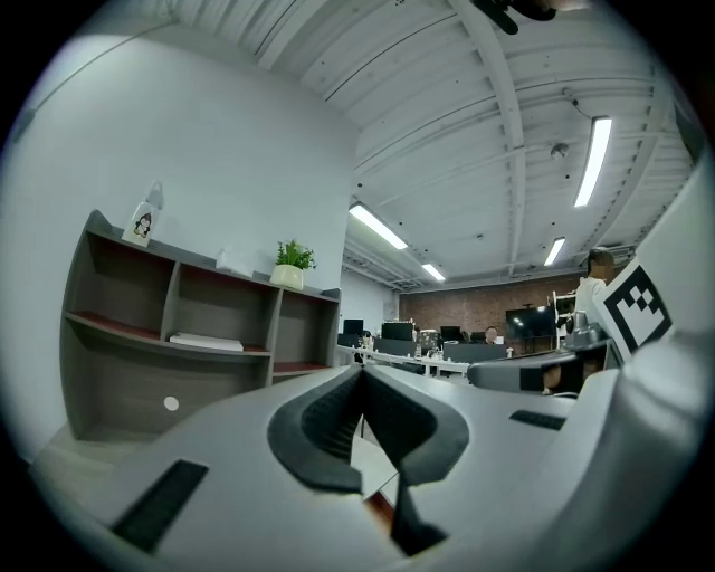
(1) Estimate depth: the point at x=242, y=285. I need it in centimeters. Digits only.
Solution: 48.1
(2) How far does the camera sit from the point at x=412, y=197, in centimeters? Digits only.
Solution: 202.6
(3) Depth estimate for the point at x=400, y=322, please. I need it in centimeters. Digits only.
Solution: 263.2
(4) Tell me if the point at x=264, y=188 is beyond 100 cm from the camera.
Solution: no
